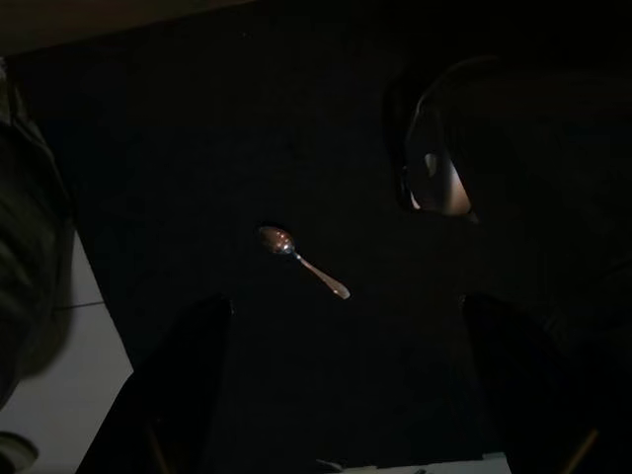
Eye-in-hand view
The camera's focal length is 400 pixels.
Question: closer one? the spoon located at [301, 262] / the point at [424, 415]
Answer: spoon located at [301, 262]

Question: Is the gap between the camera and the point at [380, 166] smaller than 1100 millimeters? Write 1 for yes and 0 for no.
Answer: 1

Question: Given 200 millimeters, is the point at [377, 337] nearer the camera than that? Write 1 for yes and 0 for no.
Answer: 0

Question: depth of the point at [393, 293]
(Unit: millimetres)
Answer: 514

